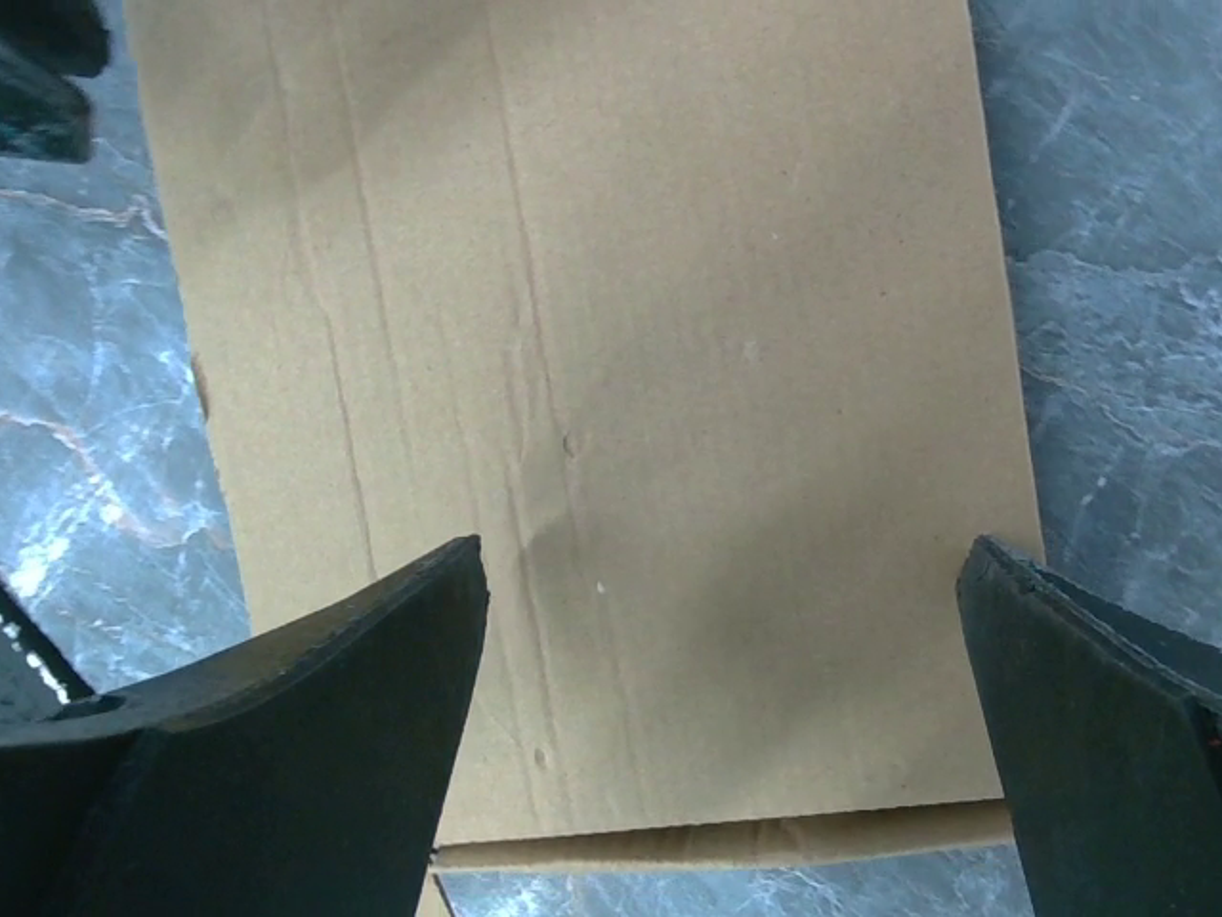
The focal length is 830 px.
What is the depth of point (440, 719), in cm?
12.3
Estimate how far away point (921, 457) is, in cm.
15.2
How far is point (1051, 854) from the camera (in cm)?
10.7
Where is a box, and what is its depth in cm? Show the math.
Position in the image: (589, 249)
Endpoints: (210, 436), (1023, 422)
Apparent span = √((1023 − 210)² + (436 − 422)²) = 813 px
Actual span ≈ 16.6 cm
Distance = focal length × actual span ÷ apparent span = 830 × 16.6 ÷ 813 = 16.9 cm
